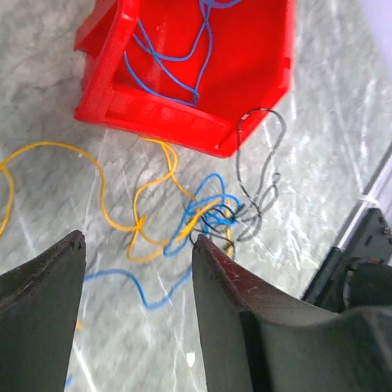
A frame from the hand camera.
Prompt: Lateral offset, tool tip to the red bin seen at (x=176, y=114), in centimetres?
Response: right: 1.9 cm

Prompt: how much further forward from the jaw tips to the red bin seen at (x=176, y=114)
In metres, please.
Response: 0.098 m

